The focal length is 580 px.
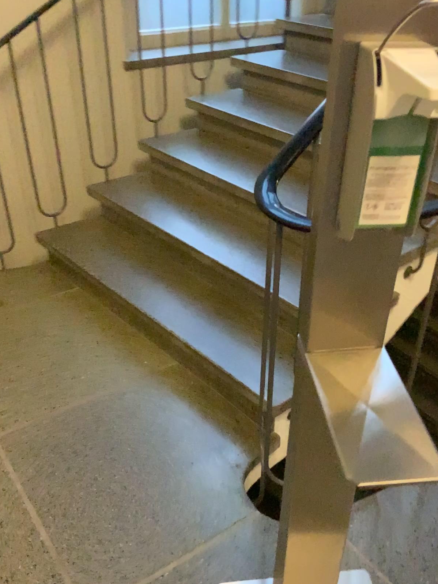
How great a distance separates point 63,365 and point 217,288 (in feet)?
2.24

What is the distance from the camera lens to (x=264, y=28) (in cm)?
323

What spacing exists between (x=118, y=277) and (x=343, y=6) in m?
2.01

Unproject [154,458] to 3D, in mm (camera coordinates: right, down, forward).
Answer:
(-204, 526, 1826)

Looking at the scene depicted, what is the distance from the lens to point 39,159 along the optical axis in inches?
121

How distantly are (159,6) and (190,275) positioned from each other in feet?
5.74

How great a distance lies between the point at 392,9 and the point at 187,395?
158cm

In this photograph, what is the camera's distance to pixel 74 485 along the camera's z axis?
1.73 m

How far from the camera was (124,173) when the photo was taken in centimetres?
337

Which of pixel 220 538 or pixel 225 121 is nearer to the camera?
pixel 220 538

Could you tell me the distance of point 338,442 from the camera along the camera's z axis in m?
0.80

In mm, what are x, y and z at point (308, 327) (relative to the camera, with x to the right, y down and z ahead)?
(148, 58, 964)

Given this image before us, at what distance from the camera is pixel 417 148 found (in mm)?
704

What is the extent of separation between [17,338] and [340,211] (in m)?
1.89

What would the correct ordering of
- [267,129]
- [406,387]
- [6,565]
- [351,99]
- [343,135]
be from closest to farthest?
[351,99]
[343,135]
[6,565]
[406,387]
[267,129]

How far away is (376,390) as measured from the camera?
873 millimetres

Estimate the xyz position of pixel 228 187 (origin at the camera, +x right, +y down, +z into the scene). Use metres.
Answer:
(0.04, -0.48, 2.65)

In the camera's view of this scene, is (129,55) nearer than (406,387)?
No

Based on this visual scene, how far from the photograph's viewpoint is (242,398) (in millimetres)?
2058

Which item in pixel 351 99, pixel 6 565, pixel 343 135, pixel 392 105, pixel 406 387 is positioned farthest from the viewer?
pixel 406 387

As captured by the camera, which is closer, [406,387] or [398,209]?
[398,209]

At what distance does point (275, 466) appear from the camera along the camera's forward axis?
1759mm

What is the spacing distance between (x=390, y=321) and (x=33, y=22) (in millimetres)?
2096
